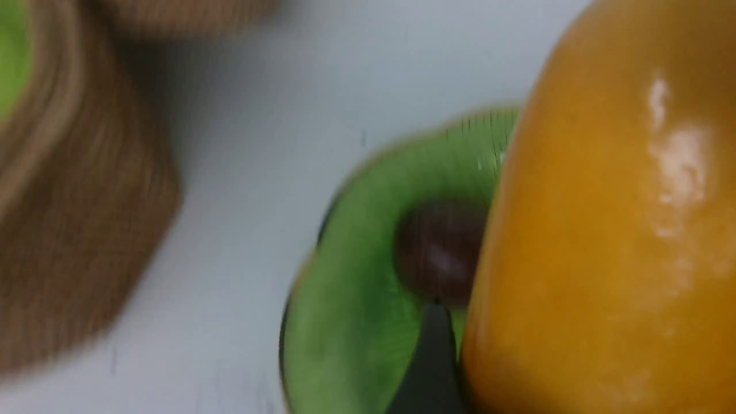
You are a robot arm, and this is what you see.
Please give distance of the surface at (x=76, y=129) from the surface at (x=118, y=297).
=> approx. 0.111 m
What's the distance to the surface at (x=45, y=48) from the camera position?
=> approx. 0.240 m
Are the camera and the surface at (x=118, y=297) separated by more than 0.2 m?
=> yes
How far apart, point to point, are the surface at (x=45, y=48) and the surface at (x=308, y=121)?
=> approx. 0.164 m
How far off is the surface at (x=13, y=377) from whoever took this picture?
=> approx. 0.292 m
